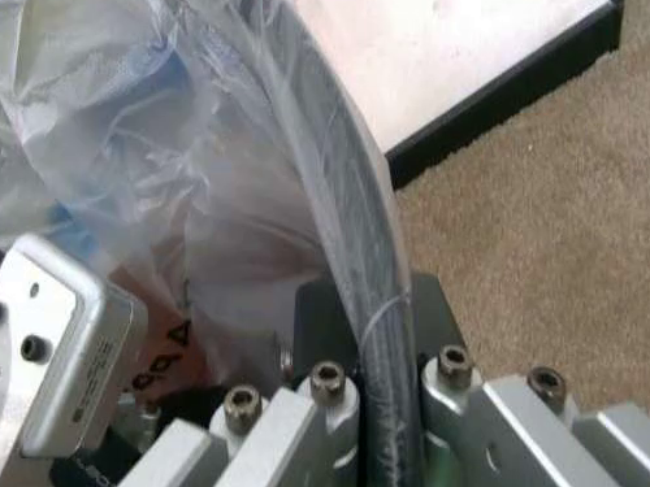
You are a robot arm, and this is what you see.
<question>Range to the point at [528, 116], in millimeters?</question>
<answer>507 millimeters</answer>
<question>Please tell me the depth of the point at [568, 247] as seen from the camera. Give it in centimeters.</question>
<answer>42.5 centimeters</answer>
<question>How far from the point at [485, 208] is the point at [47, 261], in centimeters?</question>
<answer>44.5 centimeters</answer>
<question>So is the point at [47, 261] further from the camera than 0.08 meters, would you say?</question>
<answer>yes</answer>
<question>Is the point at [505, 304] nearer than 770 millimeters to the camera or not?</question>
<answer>yes</answer>
